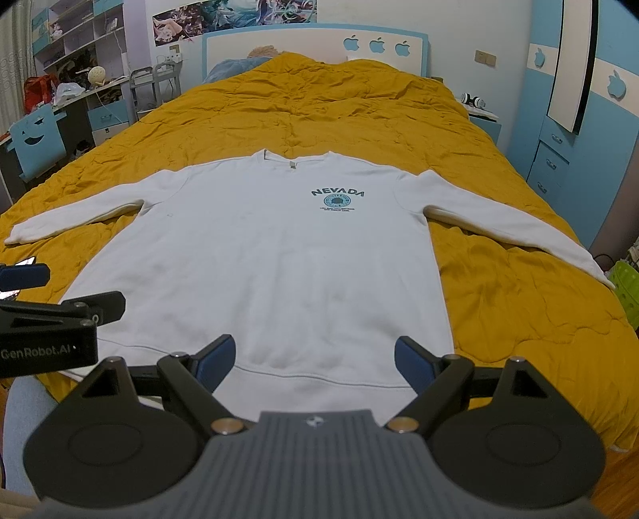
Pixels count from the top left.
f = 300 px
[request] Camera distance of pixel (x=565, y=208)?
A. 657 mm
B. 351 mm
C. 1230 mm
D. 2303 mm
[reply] C.
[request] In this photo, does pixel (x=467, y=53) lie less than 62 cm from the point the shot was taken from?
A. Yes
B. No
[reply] B.
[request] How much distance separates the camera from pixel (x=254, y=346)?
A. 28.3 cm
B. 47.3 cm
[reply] A.
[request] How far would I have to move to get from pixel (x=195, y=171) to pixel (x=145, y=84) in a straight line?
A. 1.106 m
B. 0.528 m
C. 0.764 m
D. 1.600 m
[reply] D.
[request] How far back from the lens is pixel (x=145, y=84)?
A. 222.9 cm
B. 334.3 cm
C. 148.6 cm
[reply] C.
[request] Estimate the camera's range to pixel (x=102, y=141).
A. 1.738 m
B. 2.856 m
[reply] A.
